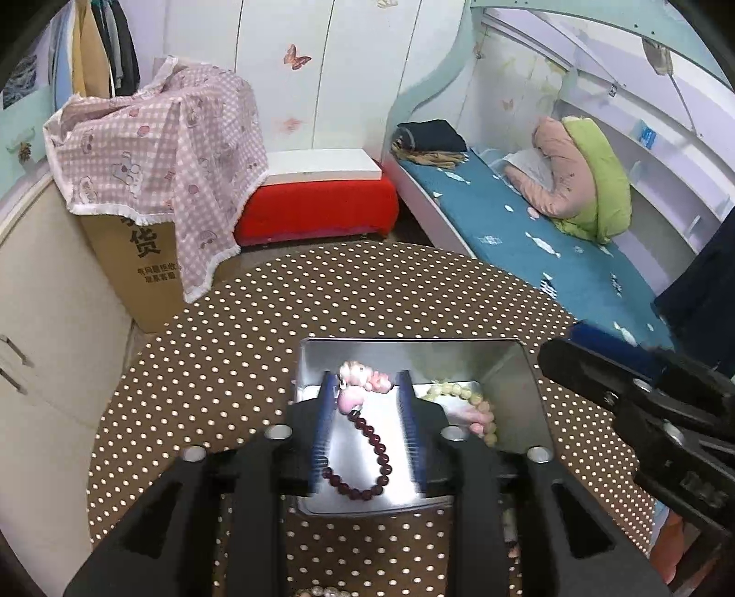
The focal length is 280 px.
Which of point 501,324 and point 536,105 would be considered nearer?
point 501,324

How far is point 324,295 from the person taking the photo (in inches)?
10.49

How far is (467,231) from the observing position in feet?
3.069

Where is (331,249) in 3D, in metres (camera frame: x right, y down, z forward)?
(-0.039, -0.055, 0.311)

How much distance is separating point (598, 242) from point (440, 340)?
5.069ft

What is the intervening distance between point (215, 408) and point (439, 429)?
0.570 ft

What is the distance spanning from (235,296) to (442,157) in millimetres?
1304

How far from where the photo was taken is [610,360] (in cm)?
7.7

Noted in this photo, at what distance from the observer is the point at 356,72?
3.507 feet

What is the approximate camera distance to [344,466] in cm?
16.6

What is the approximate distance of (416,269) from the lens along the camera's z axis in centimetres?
30.7

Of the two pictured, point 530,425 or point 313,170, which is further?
point 313,170

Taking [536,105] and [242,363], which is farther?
[536,105]

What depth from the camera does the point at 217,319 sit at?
9.09 inches

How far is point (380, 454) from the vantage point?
17.4 cm

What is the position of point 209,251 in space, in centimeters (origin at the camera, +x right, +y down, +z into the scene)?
(-44.2, -13.6, 70.3)

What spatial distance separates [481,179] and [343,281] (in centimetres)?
131.5

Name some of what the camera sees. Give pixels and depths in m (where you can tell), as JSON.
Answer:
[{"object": "tin", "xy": [524, 391], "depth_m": 0.163}, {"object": "red bracelet", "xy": [367, 455]}]
